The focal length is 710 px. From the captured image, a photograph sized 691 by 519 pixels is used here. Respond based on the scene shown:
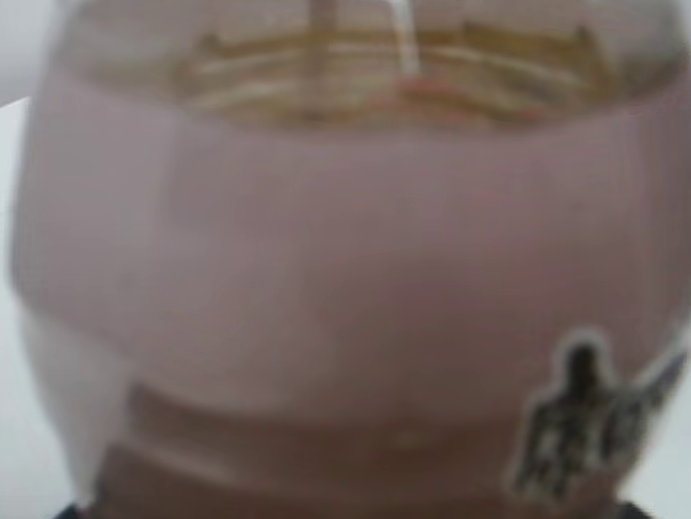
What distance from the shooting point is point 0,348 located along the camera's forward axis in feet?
0.871

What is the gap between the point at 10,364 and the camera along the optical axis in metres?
0.259

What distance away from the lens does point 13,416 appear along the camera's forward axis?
24.0cm

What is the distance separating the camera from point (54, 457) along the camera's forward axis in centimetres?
22.9

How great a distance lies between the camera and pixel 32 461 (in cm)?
22.6
